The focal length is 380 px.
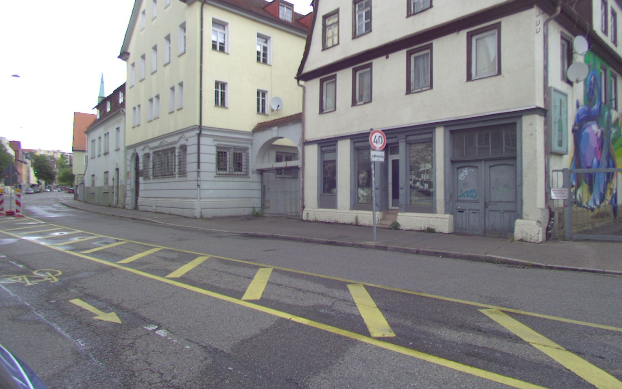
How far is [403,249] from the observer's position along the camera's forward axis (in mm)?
9785

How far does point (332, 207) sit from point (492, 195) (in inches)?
266

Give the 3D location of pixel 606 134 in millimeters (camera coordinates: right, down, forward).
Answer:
(11615, -2286, 14459)

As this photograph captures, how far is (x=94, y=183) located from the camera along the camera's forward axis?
120 feet

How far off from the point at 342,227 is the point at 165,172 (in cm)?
1299

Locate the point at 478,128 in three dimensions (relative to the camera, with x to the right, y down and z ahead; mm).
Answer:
(5256, -2002, 11652)

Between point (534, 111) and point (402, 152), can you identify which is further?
point (402, 152)

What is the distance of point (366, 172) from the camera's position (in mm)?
15109

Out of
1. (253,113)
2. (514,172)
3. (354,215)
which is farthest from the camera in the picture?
(253,113)

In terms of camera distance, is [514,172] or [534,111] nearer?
[534,111]

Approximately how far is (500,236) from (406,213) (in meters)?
3.22

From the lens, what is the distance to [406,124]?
13402mm

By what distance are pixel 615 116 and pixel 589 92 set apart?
3.45 meters

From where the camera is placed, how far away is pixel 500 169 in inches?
442

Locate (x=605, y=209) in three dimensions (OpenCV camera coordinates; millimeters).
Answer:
(11081, 532, 13927)

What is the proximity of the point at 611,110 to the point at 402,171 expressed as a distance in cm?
937

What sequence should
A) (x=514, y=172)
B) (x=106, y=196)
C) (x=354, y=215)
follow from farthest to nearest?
(x=106, y=196)
(x=354, y=215)
(x=514, y=172)

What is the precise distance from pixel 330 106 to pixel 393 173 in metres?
4.29

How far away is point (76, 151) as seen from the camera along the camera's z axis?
178 ft

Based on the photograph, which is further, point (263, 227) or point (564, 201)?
point (263, 227)

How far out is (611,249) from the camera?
9026mm

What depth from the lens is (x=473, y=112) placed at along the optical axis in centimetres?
1161

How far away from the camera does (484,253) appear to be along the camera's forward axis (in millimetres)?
8744
